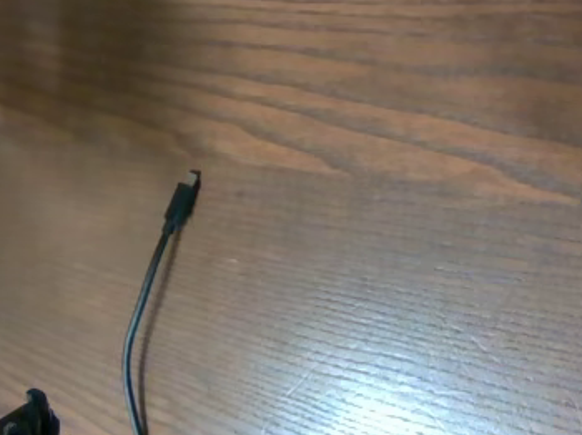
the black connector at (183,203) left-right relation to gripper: left
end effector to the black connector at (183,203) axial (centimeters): 20
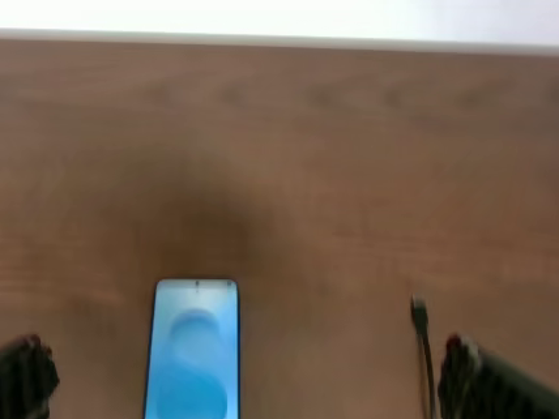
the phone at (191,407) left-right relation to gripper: left
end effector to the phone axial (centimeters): 16
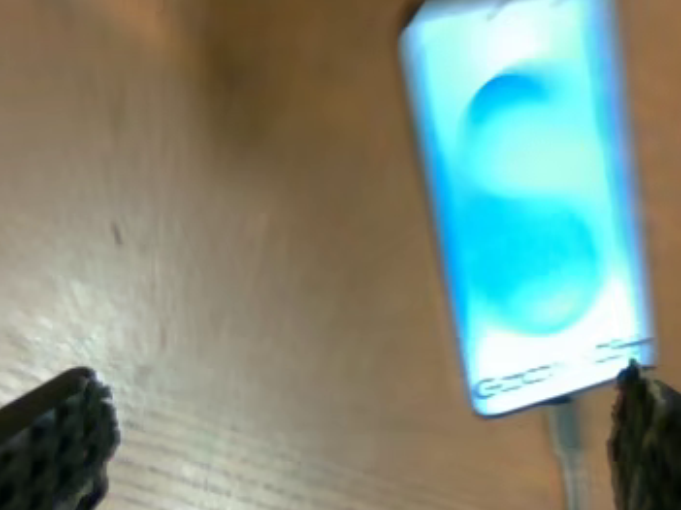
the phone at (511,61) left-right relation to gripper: right
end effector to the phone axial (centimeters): 16
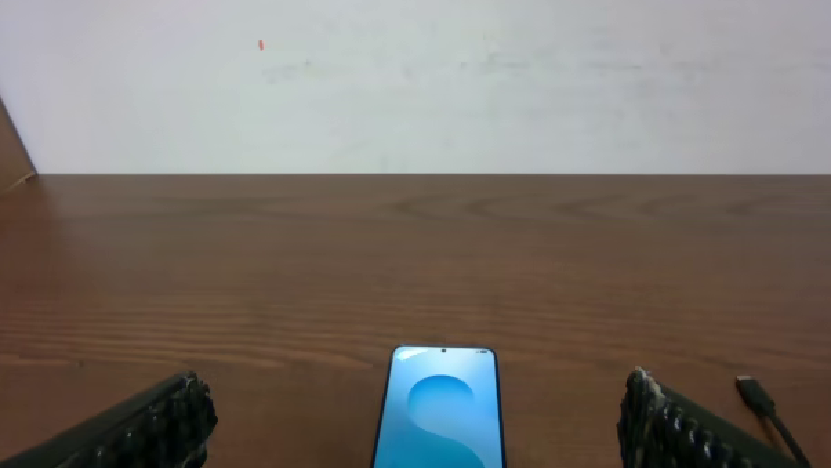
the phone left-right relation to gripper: right
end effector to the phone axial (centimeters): 11
